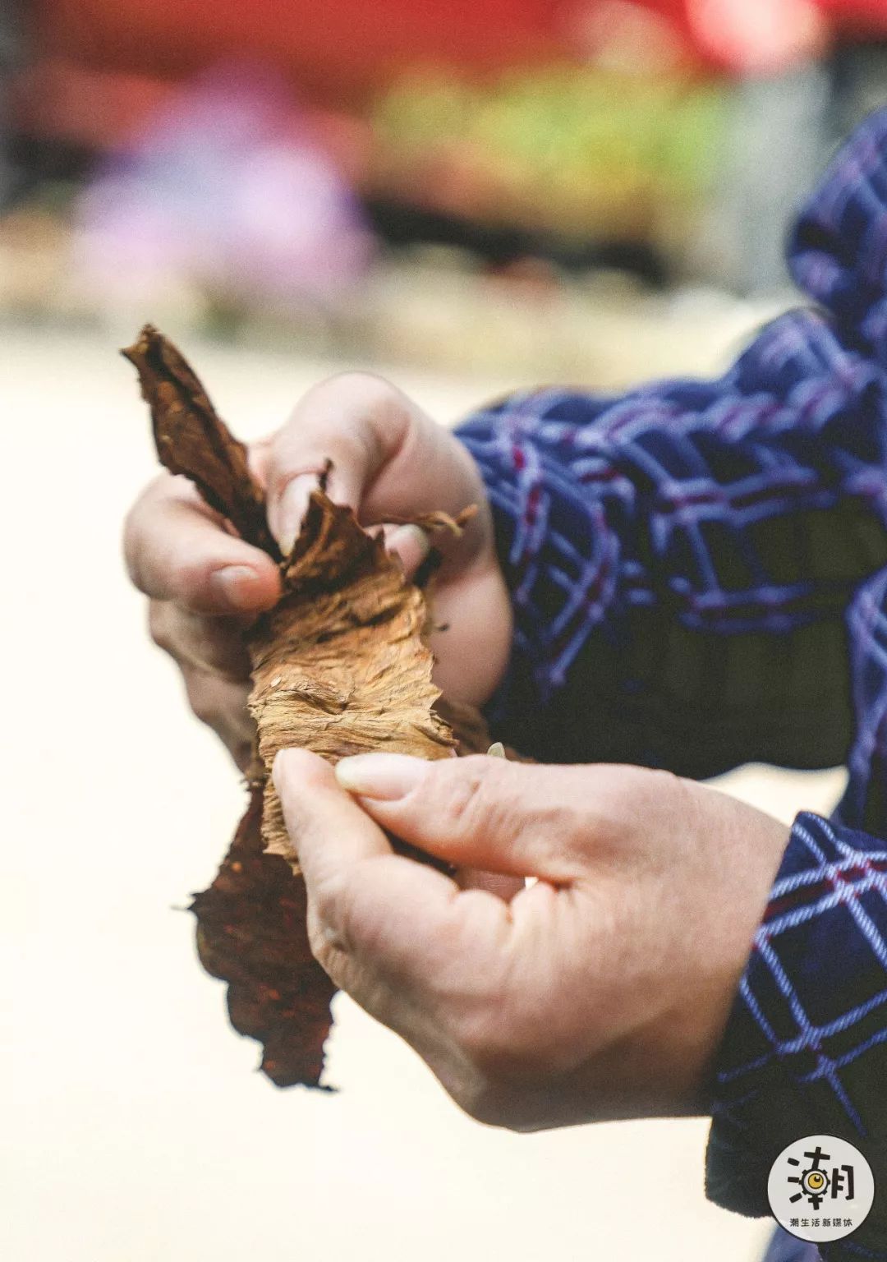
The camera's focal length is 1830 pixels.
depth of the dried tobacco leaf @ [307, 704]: 42.4 cm
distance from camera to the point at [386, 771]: 39.0 cm
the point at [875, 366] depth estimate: 55.2 cm
